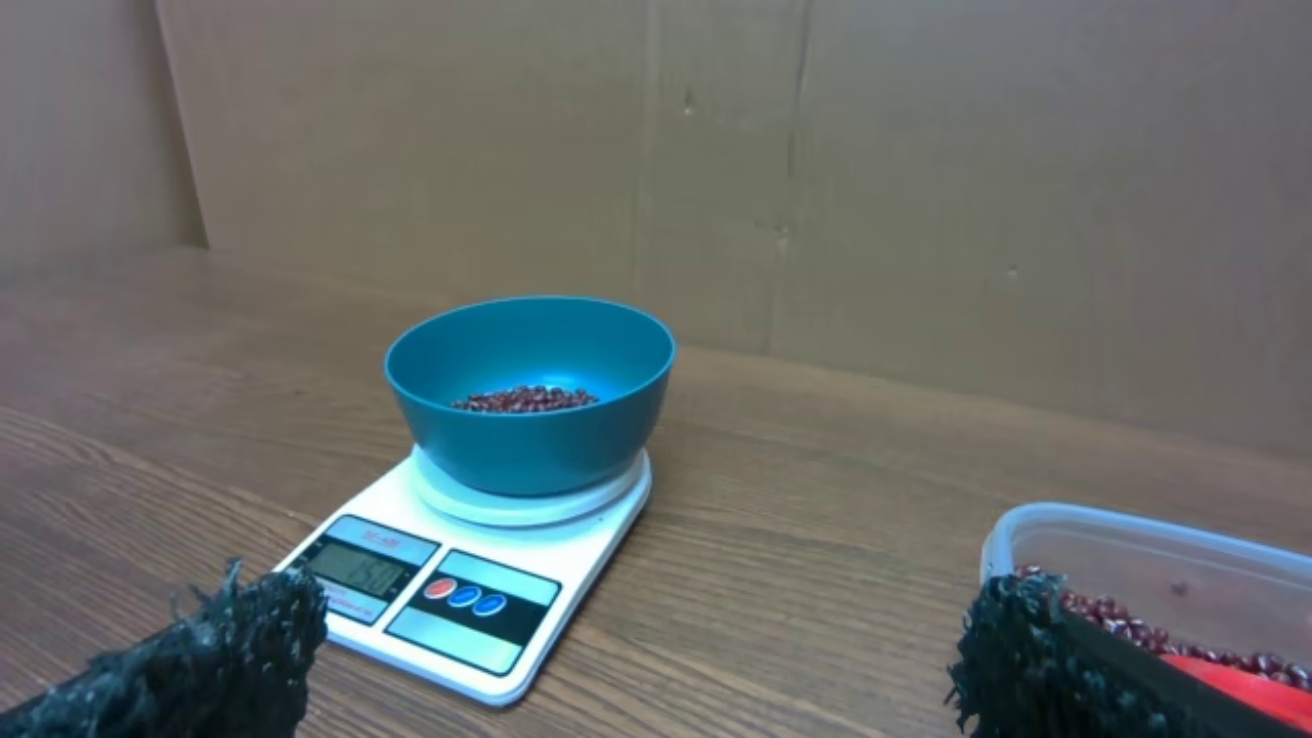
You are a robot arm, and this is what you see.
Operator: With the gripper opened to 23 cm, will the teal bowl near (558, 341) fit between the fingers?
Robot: Yes.
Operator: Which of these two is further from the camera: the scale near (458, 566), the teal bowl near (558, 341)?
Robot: The teal bowl.
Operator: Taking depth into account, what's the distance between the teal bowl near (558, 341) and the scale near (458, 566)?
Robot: Approx. 18.1 cm.
